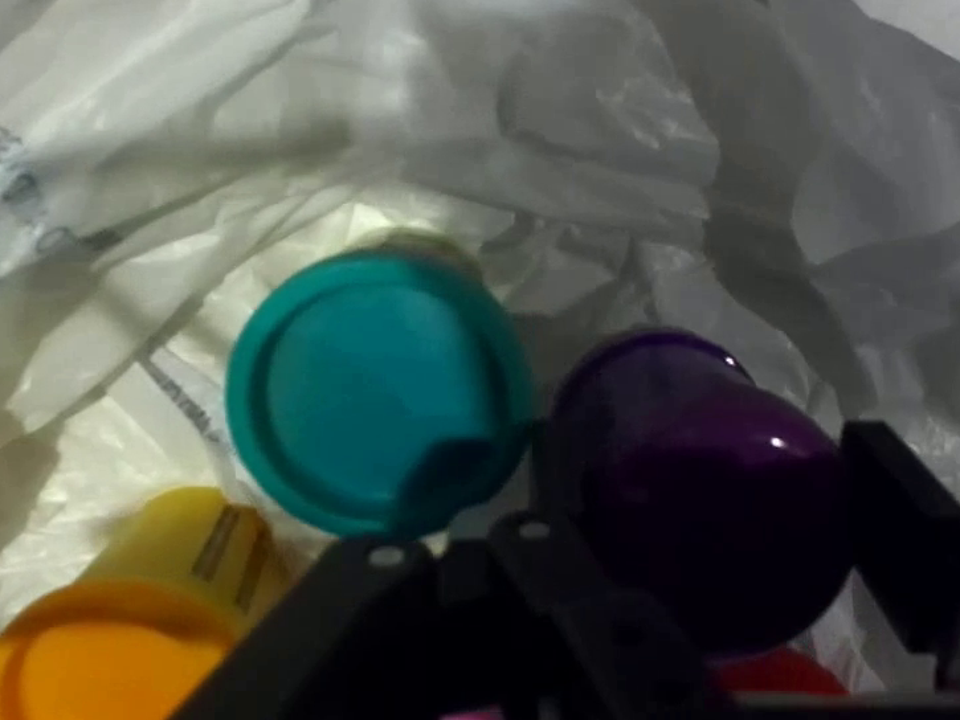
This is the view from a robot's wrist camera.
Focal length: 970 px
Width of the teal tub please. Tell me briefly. A gripper closing on the teal tub needs an opening of about 5.0 cm.
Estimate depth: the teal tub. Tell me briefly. From where the picture was taken, the teal tub is about 16.0 cm away.
